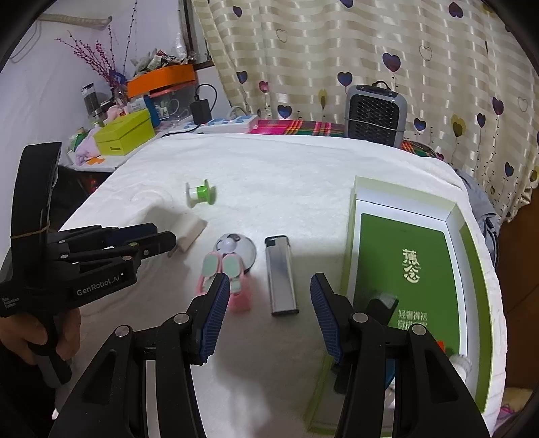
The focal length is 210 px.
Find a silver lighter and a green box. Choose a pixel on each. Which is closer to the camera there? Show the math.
Silver lighter: at (278, 245), depth: about 19.3 cm
Green box: at (128, 131), depth: about 50.4 cm
Depths: 19.3 < 50.4
Closer: silver lighter
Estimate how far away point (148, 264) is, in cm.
20.4
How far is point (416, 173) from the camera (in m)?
0.27
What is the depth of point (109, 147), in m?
0.54
